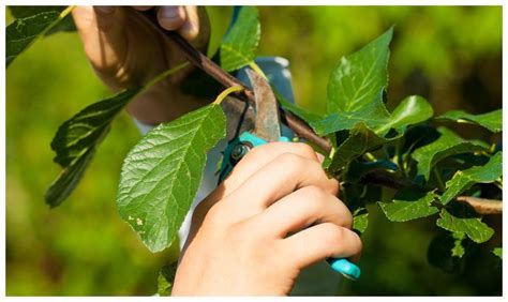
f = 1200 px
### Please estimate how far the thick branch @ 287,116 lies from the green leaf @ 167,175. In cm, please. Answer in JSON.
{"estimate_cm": 14.1}

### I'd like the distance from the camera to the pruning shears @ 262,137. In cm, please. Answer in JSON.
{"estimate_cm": 88.7}

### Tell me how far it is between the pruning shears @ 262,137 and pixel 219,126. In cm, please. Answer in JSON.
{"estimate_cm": 6.9}

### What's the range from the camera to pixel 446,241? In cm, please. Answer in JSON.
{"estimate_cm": 91.9}

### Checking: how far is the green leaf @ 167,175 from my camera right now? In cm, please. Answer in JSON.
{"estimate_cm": 80.0}

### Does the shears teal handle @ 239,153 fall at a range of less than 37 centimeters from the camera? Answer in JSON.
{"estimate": false}

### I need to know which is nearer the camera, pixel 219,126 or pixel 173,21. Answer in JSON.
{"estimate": "pixel 219,126"}

